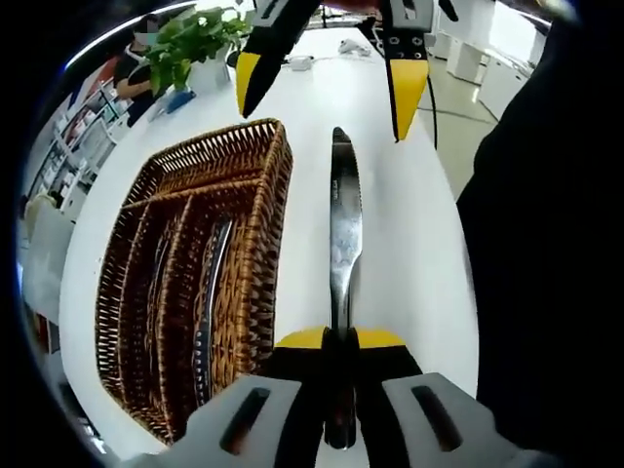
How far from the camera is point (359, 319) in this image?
6.17 inches

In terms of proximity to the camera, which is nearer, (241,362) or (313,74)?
(241,362)

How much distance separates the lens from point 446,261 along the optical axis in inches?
6.69

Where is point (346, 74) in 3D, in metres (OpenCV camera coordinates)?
(0.037, -0.379, 0.360)

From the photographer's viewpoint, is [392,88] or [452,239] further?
[452,239]

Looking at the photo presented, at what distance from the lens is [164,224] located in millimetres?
201

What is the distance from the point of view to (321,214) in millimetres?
199

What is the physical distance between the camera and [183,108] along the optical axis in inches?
16.12

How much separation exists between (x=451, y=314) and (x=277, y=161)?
0.702 ft

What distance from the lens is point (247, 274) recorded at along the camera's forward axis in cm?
12.5

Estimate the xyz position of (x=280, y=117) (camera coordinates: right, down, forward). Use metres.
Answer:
(-0.082, -0.199, 0.287)

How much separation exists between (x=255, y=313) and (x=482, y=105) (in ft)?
9.472

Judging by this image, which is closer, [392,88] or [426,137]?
[392,88]

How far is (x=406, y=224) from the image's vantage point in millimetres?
188

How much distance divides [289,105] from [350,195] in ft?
0.929

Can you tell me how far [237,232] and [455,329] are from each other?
0.225 meters

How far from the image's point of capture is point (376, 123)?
0.854 feet
